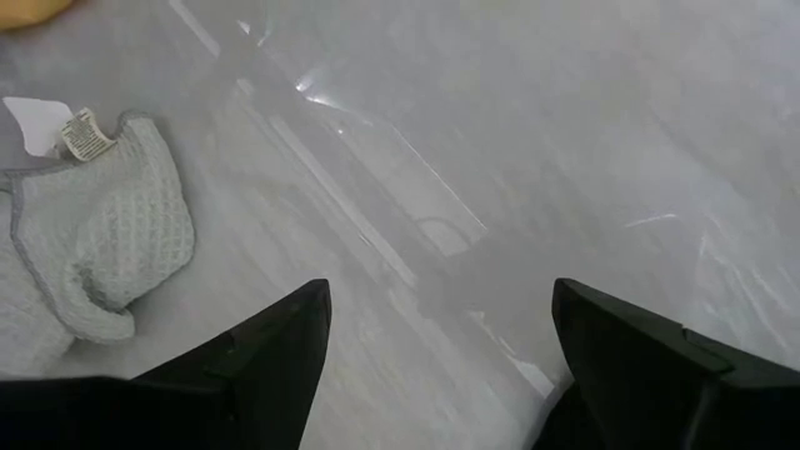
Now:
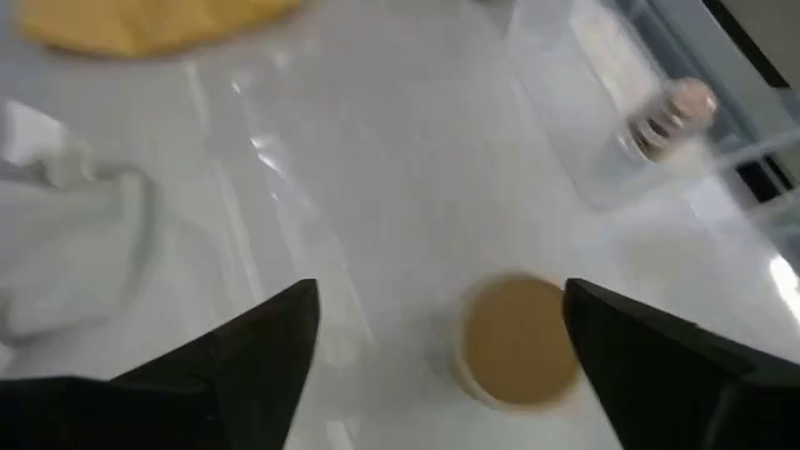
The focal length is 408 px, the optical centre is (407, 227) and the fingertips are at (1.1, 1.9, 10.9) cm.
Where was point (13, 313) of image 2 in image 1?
[101, 280]
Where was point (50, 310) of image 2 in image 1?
[132, 272]
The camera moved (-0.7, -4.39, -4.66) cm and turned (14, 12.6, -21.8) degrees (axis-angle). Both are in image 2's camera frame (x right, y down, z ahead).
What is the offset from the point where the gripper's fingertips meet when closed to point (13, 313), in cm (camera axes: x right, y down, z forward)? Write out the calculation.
Same point in image 1: (101, 280)
Lens distortion: small
Corrected for the turn = (101, 280) rotated by (-14, -12.6, 21.8) degrees = (-100, 236)
Parallax in x = -100 - 13 = -113 px
Pixels from centre = -100 - 407 = -507 px
Depth = (focal length · move right - pixels from centre · move ahead) / parallax = (408 · (-0.7) - (-507) · (-4.66)) / (-113) = (-285.6 - 2362.62) / (-113) = -2648.22 / (-113) = 23.4 cm
Right of the camera ≈ -22.9 cm
Down from the camera ≈ 5.0 cm
From the fingertips = (right, down, depth) - fingertips = (-22.9, 5.0, 23.4) - (1.1, 1.9, 10.9) = (-24.0, 3.1, 12.5) cm
Between the fingers? no
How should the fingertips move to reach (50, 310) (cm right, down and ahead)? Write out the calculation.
Same point in image 1: (132, 272)
Lens distortion: small
Corrected for the turn = (132, 272) rotated by (-14, -12.6, 21.8) degrees = (-51, 242)
Parallax in x = -51 - 50 = -101 px
Pixels from centre = -51 - 407 = -458 px
Depth = (focal length · move right - pixels from centre · move ahead) / parallax = (408 · (-0.7) - (-458) · (-4.66)) / (-101) = (-285.6 - 2134.28) / (-101) = -2419.88 / (-101) = 24.0 cm
Right of the camera ≈ -21.3 cm
Down from the camera ≈ 5.0 cm
From the fingertips = (right, down, depth) - fingertips = (-21.3, 5.0, 24.0) - (1.1, 1.9, 10.9) = (-22.4, 3.1, 13.1) cm
Between the fingers? no
